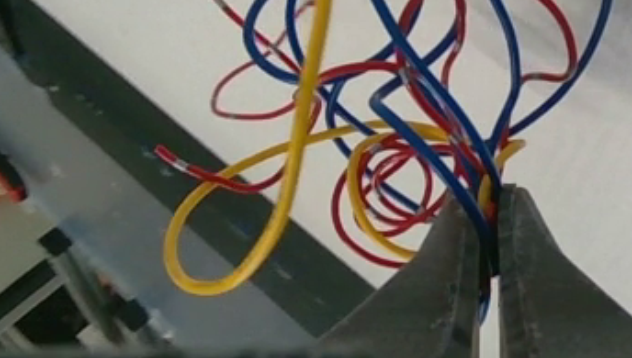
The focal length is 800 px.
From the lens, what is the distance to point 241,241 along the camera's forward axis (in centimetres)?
45.8

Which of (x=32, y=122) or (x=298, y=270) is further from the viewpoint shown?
(x=32, y=122)

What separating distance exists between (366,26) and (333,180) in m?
0.101

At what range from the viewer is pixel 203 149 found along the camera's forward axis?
40.0 centimetres

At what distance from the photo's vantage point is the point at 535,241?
0.357 feet

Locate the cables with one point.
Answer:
[390,55]

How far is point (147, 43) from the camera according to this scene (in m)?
0.356

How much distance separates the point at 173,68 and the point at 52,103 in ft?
0.740

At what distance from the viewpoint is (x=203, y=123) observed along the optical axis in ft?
1.226

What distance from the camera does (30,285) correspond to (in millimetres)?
2872

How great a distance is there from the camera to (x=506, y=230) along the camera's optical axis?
0.114 meters

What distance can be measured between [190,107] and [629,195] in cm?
23.0

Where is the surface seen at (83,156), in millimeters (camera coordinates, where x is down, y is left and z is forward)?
(-18, 158, 602)

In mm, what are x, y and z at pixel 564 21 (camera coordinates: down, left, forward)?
(-34, -53, 163)

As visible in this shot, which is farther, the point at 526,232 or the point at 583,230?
the point at 583,230

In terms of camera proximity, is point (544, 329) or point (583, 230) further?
point (583, 230)

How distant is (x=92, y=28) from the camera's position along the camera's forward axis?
397 mm

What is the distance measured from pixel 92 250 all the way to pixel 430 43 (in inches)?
28.32
